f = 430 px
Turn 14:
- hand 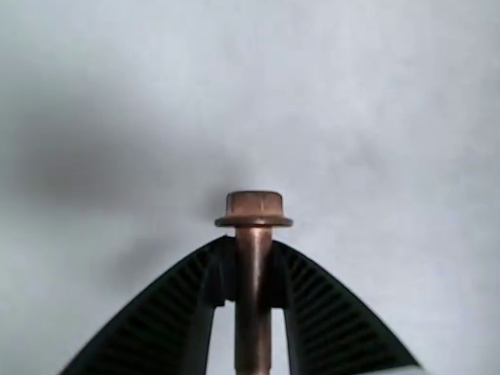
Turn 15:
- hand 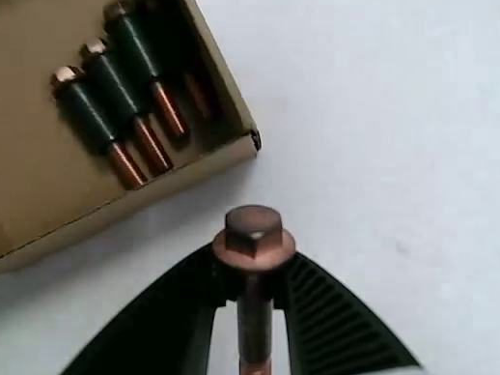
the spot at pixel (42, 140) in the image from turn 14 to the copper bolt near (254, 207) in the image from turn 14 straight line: 8.7cm
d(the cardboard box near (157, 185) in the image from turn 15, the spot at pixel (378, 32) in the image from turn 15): 14.5cm
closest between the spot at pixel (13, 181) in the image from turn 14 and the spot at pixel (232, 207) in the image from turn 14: the spot at pixel (232, 207) in the image from turn 14
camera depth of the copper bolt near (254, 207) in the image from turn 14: 12.7cm
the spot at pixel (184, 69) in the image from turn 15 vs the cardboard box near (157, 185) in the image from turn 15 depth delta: 4.5cm
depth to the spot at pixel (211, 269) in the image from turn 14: 11.7cm
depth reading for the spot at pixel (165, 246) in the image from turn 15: 23.7cm
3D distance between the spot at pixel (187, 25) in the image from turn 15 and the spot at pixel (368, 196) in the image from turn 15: 13.9cm
